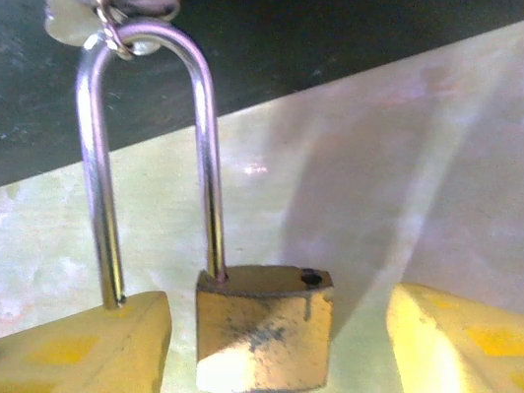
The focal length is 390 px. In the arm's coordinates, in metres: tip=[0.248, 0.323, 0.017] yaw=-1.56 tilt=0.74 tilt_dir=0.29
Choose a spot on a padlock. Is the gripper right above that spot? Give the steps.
Padlock: pixel (267, 326)
Spot straight below the gripper: (280, 307)
Offset right in the image ≈ 0.000 m
Offset up in the image ≈ -0.002 m
Image right, in the arm's axes = (cos(yaw), sin(yaw)) = (cos(-1.56), sin(-1.56)) = (0.011, -1.000)
Image up, in the arm's axes = (-sin(yaw), cos(yaw)) = (1.000, 0.011)
Move = offset right × image right + offset up × image up = 0.000 × (0.011, -1.000) + (-0.002) × (1.000, 0.011) = (-0.002, 0.000) m
Target = tip + move = (0.248, 0.323) + (-0.002, 0.000) = (0.246, 0.323) m
Length of the move = √((-0.002)² + 0.000²) = 0.002 m
Lined up (within 0.02 m)? 0.002 < 0.02, so yes
